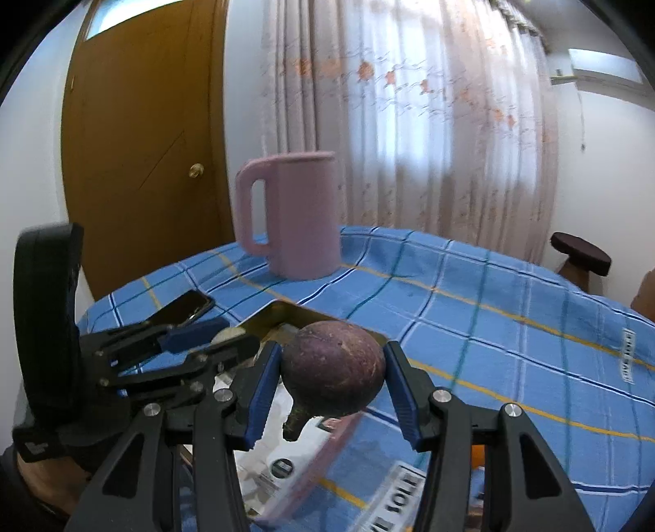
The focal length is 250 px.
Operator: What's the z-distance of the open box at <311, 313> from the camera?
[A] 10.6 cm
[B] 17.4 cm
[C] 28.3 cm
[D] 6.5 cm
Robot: C
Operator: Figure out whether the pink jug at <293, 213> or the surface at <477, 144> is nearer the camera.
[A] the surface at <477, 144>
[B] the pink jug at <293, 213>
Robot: B
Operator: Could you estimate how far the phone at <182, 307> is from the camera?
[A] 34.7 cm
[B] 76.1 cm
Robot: A
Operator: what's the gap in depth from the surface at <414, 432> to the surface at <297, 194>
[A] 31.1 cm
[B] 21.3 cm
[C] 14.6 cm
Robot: A
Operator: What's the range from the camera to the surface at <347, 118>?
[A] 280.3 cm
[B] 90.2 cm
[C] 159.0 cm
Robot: B
